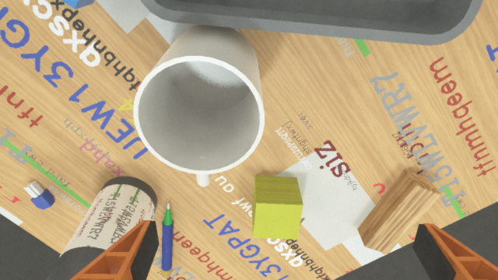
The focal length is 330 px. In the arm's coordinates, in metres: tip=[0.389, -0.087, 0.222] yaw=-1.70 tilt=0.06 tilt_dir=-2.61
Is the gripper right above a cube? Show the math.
Cube: pixel (276, 208)
Where the gripper would land: (259, 60)
Offset right in the picture ~ 0.016 m
Offset up in the picture ~ -0.137 m
Picture right, in the arm's axes = (cos(yaw), sin(yaw)) = (cos(-1.70), sin(-1.70)) = (-0.129, -0.992)
Picture up, in the arm's axes = (-sin(yaw), cos(yaw)) = (0.992, -0.129)
Move = offset right * picture right + offset up * picture up = 0.016 * (-0.129, -0.992) + (-0.137) * (0.992, -0.129) = (-0.138, 0.002) m
Goal = tip + move = (0.389, -0.087) + (-0.138, 0.002) = (0.251, -0.085) m
Distance to move = sqrt((-0.138)**2 + 0.002**2) = 0.138 m
Lined up (within 0.02 m)? 0.138 >= 0.02, so no
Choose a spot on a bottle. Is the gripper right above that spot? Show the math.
Bottle: pixel (106, 223)
Where the gripper would land: (259, 60)
Offset right in the picture ~ -0.144 m
Offset up in the picture ~ -0.130 m
Picture right, in the arm's axes = (cos(yaw), sin(yaw)) = (cos(-1.70), sin(-1.70)) = (-0.129, -0.992)
Picture up, in the arm's axes = (-sin(yaw), cos(yaw)) = (0.992, -0.129)
Move = offset right * picture right + offset up * picture up = -0.144 * (-0.129, -0.992) + (-0.130) * (0.992, -0.129) = (-0.110, 0.160) m
Goal = tip + move = (0.389, -0.087) + (-0.110, 0.160) = (0.279, 0.073) m
Distance to move = sqrt((-0.110)**2 + 0.160**2) = 0.194 m
Lined up (within 0.02 m)? 0.194 >= 0.02, so no
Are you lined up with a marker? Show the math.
Marker: pixel (167, 243)
Where the gripper would land: (259, 60)
Offset right in the picture ~ -0.111 m
Offset up in the picture ~ -0.219 m
Picture right, in the arm's axes = (cos(yaw), sin(yaw)) = (cos(-1.70), sin(-1.70)) = (-0.129, -0.992)
Picture up, in the arm's axes = (-sin(yaw), cos(yaw)) = (0.992, -0.129)
Move = offset right * picture right + offset up * picture up = -0.111 * (-0.129, -0.992) + (-0.219) * (0.992, -0.129) = (-0.203, 0.138) m
Goal = tip + move = (0.389, -0.087) + (-0.203, 0.138) = (0.186, 0.051) m
Distance to move = sqrt((-0.203)**2 + 0.138**2) = 0.245 m
Lined up (within 0.02 m)? 0.245 >= 0.02, so no
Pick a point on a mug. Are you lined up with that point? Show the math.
Mug: pixel (202, 103)
Where the gripper would land: (259, 60)
Offset right in the picture ~ -0.056 m
Offset up in the picture ~ -0.041 m
Picture right, in the arm's axes = (cos(yaw), sin(yaw)) = (cos(-1.70), sin(-1.70)) = (-0.129, -0.992)
Picture up, in the arm's axes = (-sin(yaw), cos(yaw)) = (0.992, -0.129)
Move = offset right * picture right + offset up * picture up = -0.056 * (-0.129, -0.992) + (-0.041) * (0.992, -0.129) = (-0.033, 0.061) m
Goal = tip + move = (0.389, -0.087) + (-0.033, 0.061) = (0.356, -0.026) m
Distance to move = sqrt((-0.033)**2 + 0.061**2) = 0.069 m
Lined up (within 0.02 m)? 0.069 >= 0.02, so no
